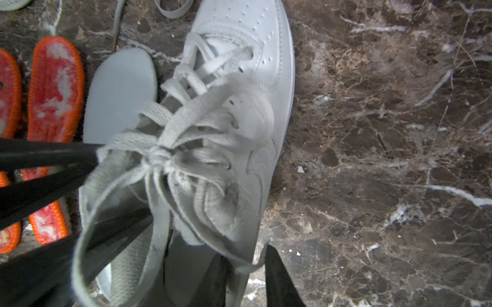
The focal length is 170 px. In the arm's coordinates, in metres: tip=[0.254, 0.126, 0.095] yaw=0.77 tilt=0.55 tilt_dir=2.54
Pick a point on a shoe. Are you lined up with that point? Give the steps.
Shoe: pixel (190, 165)
Where the gripper would land: (244, 256)
Offset right in the image ≈ -0.019 m
Offset up in the image ≈ 0.046 m
Image right, in the arm's axes = (cos(yaw), sin(yaw)) = (cos(0.77), sin(0.77)) = (0.718, 0.696)
Image up, in the arm's axes = (-sin(yaw), cos(yaw)) = (-0.696, 0.718)
Move = offset right × image right + offset up × image up = -0.019 × (0.718, 0.696) + 0.046 × (-0.696, 0.718) = (-0.046, 0.020) m
Target = tip + move = (0.254, 0.126) + (-0.046, 0.020) = (0.208, 0.146) m
Length of the move = √((-0.046)² + 0.020²) = 0.050 m
Lined up (within 0.02 m)? 0.050 ≥ 0.02, so no
